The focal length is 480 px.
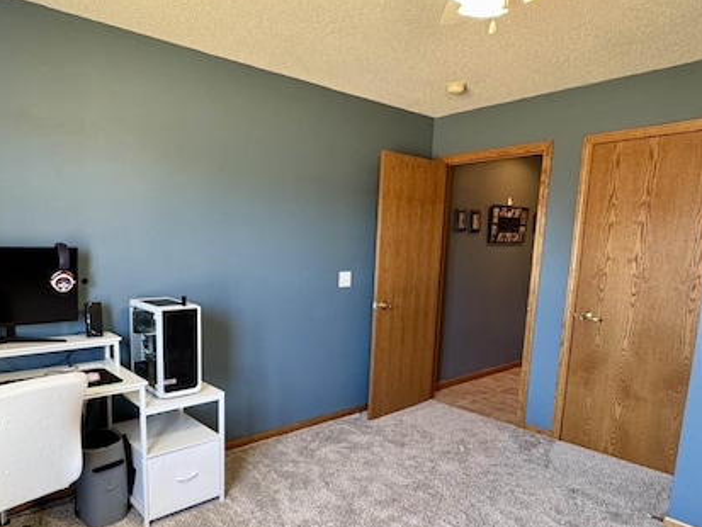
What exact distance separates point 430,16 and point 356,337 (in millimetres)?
2215

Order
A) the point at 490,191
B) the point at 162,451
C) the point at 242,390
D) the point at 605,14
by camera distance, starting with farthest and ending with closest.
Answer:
the point at 490,191
the point at 242,390
the point at 605,14
the point at 162,451

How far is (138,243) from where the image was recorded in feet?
8.36

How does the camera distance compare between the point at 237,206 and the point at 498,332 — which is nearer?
the point at 237,206

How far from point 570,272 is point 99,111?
123 inches

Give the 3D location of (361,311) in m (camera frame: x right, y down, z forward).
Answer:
(0.06, 0.40, 3.86)

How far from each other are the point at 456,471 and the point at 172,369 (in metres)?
1.82

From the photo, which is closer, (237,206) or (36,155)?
(36,155)

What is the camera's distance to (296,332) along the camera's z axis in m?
3.38

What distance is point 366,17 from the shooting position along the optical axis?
247 centimetres

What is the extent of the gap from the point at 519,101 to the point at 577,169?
68 centimetres

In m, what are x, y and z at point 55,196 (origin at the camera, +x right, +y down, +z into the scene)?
(-1.47, -0.33, 2.25)

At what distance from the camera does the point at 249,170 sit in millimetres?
3052

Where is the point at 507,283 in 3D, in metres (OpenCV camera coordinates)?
(1.59, 0.24, 5.33)

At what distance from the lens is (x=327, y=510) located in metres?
2.35

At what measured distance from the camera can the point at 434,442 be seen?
11.0 feet

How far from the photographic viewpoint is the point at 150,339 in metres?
2.33

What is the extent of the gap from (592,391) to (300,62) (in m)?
2.89

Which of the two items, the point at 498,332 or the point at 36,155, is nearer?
the point at 36,155

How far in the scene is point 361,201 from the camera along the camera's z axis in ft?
12.4

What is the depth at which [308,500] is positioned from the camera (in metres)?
2.43

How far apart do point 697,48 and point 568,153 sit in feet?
2.69

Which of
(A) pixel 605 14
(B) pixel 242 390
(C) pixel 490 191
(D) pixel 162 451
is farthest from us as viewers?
(C) pixel 490 191
